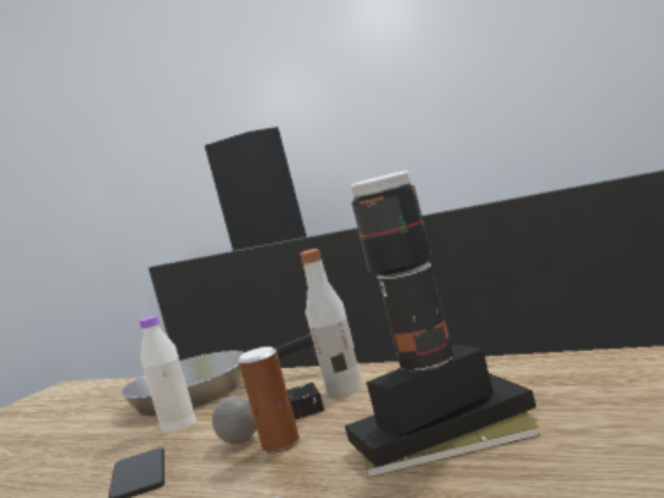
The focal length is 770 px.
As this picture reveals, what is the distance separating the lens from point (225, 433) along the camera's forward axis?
42.34 inches

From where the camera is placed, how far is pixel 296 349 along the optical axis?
4.493 ft

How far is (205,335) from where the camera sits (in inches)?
82.89

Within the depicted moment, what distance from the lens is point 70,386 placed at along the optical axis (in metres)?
1.81

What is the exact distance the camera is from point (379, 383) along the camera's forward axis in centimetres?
90.2

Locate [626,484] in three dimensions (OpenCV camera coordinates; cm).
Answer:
(27.3, 21.9, 70.7)

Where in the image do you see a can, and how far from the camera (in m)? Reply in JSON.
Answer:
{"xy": [268, 400], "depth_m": 1.013}

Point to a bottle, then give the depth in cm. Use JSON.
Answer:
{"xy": [165, 377], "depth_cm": 123.5}

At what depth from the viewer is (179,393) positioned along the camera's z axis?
124.6cm

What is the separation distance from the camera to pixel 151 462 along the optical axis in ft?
3.59

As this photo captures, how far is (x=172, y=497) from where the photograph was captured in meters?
0.96
